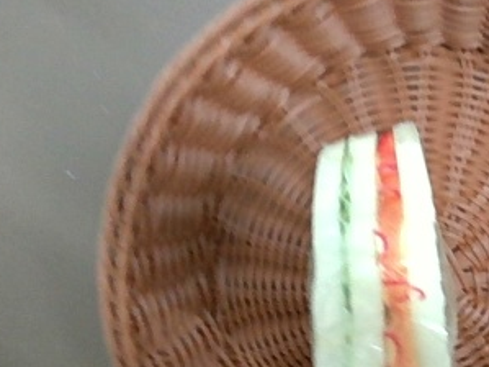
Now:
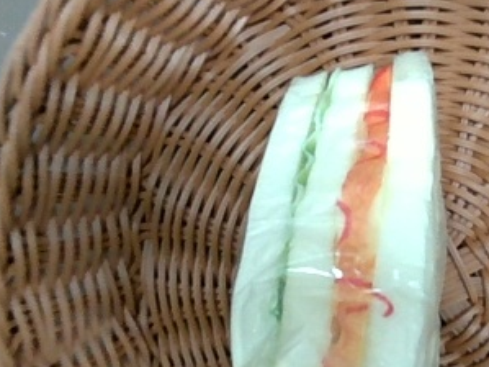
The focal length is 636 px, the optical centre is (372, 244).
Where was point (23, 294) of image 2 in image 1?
[139, 301]
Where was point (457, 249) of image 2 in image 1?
[452, 253]
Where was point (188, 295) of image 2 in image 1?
[253, 297]
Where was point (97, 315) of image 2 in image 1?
[187, 315]
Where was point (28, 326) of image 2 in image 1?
[144, 324]
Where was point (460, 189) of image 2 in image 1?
[452, 208]
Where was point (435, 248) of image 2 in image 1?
[435, 252]
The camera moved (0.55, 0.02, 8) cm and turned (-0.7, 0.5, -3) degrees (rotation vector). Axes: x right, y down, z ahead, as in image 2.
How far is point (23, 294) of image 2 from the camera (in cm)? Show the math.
Same point in image 1: (139, 301)
Lens distortion: small
Corrected for the turn = (139, 301) rotated by (0.7, -0.5, 3) degrees = (130, 281)
Shift in x = 130 - 23 = 107 px
Pixels from centre = 130 - 372 = -242 px
Depth = (focal length * move right - pixels from centre * move ahead) / shift = (636 * 0.55 - (-242) * 8) / 107 = (349.8 - (-1936)) / 107 = 2285.8 / 107 = 21.4 cm
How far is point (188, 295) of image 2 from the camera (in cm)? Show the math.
Same point in image 1: (253, 297)
Lens distortion: small
Corrected for the turn = (253, 297) rotated by (0.7, -0.5, 3) degrees = (245, 283)
Shift in x = 245 - 188 = 57 px
Pixels from centre = 245 - 372 = -127 px
Depth = (focal length * move right - pixels from centre * move ahead) / shift = (636 * 0.55 - (-127) * 8) / 57 = (349.8 - (-1016)) / 57 = 1365.8 / 57 = 24.0 cm
